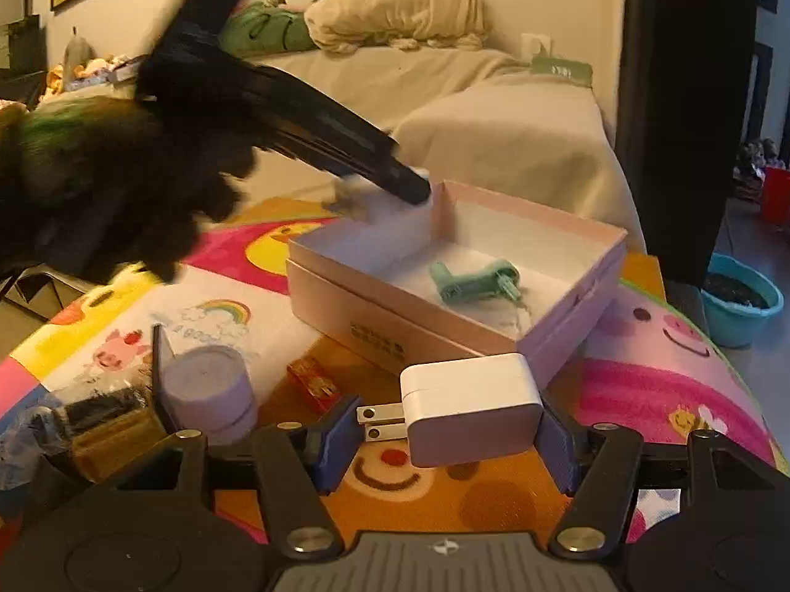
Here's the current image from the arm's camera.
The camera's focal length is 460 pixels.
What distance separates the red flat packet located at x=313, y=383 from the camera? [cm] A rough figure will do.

28

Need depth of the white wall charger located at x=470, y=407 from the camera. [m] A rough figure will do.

0.11

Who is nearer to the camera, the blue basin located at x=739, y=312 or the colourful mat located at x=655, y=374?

colourful mat

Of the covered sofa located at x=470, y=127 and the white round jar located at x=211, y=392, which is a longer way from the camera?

covered sofa

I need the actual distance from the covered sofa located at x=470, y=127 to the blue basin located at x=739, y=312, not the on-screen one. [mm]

1043

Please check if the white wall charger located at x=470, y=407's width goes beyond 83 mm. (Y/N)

N

